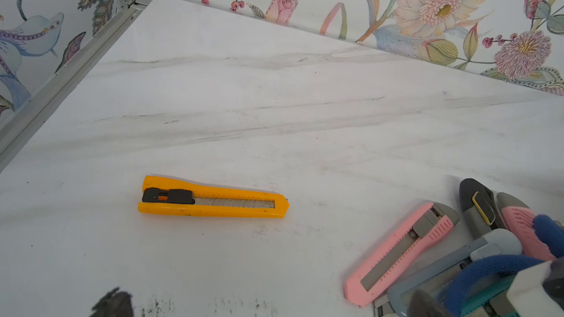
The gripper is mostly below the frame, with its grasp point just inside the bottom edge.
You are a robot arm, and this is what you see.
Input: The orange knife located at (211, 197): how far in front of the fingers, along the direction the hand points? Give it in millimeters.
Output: 159
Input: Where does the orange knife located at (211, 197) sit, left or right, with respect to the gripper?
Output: left
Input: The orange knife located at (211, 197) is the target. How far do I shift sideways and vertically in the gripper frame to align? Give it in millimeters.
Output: left 59; down 72
